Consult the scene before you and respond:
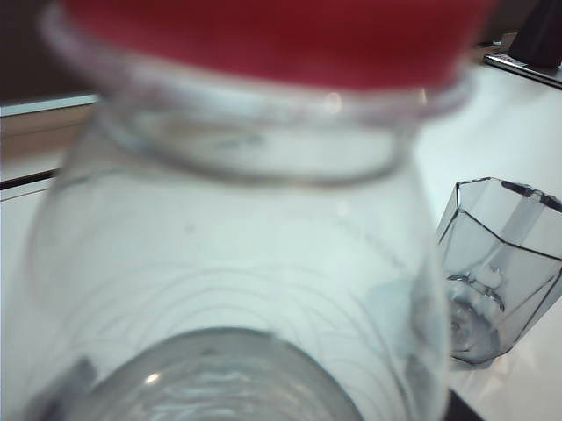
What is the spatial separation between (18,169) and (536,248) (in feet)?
1.401

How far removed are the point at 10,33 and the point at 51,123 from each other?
3.78 inches

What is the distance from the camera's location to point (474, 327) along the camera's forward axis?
9.72 inches

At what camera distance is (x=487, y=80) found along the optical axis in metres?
0.920

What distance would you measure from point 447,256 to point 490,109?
61.1cm

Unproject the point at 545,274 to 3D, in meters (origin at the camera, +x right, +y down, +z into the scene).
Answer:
(0.133, 0.033, 0.208)

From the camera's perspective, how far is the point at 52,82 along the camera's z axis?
1.480 feet

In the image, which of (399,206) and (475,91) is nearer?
(399,206)

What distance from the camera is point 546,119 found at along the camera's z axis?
2.433 ft

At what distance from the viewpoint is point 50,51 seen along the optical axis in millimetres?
429

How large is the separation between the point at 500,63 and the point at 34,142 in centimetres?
105.9

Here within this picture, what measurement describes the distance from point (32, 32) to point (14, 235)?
23.2 cm

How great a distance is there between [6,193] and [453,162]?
49.2 cm

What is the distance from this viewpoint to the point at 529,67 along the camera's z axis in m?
1.028

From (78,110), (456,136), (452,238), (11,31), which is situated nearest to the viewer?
(452,238)

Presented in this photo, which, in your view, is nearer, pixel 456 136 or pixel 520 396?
pixel 520 396

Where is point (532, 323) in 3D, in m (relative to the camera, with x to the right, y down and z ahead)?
(0.145, 0.066, 0.238)

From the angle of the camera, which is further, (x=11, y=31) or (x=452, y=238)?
(x=11, y=31)

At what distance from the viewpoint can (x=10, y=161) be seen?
37.7 centimetres

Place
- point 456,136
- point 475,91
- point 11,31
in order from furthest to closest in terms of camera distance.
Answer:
point 475,91 > point 456,136 > point 11,31

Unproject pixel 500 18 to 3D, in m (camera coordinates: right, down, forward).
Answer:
(0.613, -0.560, 1.159)

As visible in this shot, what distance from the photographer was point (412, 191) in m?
0.441

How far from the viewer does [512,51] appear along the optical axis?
108.3 centimetres
